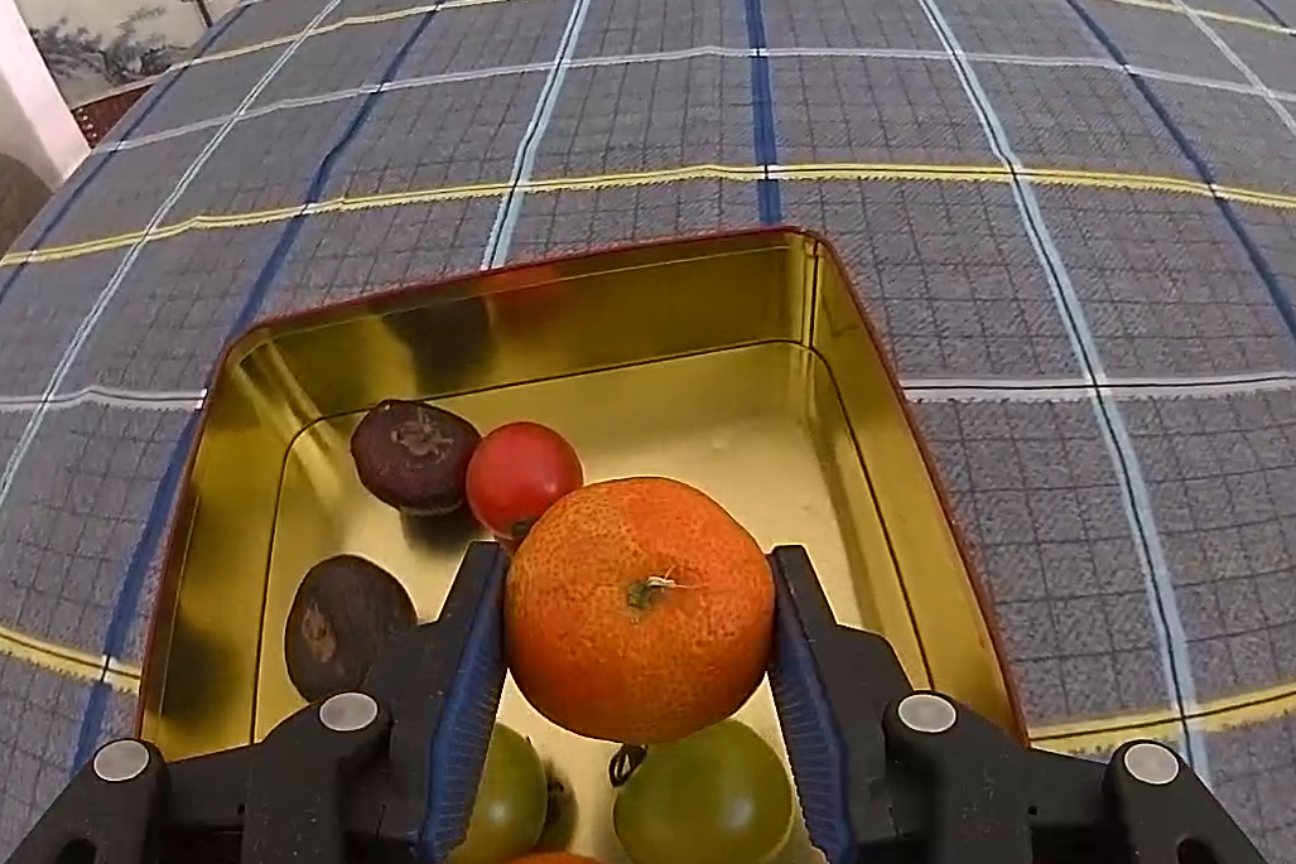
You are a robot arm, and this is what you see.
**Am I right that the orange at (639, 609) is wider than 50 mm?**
nope

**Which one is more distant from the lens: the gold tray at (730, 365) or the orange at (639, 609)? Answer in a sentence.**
Comparing how far the gold tray at (730, 365) and the orange at (639, 609) are from the camera, the farther is the gold tray.

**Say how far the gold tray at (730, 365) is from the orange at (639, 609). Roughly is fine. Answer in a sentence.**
The vector from the gold tray at (730, 365) to the orange at (639, 609) has a length of 15 cm.

